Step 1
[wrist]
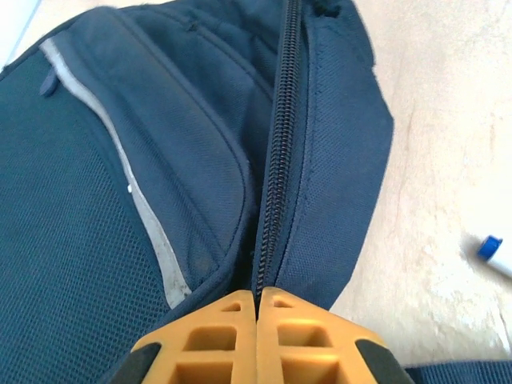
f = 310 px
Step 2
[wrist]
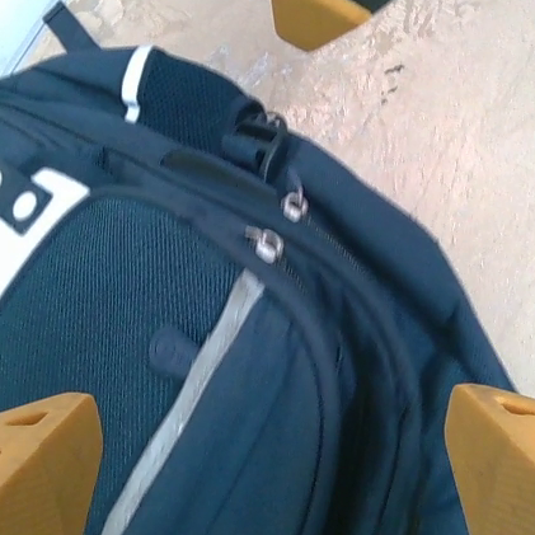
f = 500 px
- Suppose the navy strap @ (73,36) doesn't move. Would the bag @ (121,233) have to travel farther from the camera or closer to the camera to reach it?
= farther
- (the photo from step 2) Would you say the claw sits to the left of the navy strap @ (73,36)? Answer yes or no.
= No
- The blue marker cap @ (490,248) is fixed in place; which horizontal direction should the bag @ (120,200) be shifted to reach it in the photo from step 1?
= right
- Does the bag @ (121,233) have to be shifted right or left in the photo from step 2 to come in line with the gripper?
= right
